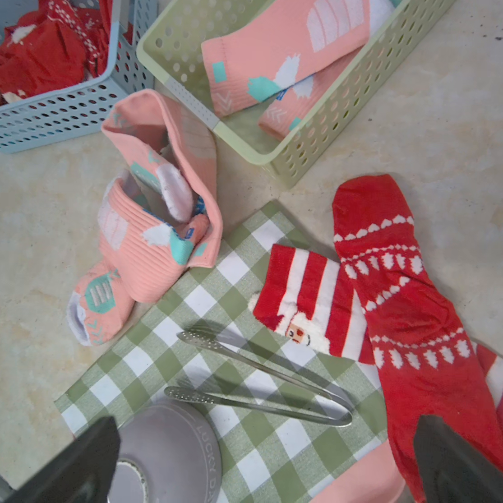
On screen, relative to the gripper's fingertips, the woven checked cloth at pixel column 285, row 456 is lower.
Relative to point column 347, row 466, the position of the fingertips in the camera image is higher.
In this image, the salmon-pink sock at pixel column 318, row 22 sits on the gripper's right.
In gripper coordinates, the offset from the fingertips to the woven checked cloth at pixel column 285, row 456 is 1.3 cm right, 18.1 cm down and 10.0 cm forward.
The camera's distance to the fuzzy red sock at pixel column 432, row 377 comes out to 23.1 cm.
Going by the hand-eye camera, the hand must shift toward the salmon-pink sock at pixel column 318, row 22 up.
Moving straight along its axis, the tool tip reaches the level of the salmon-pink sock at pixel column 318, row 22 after 29.8 cm.
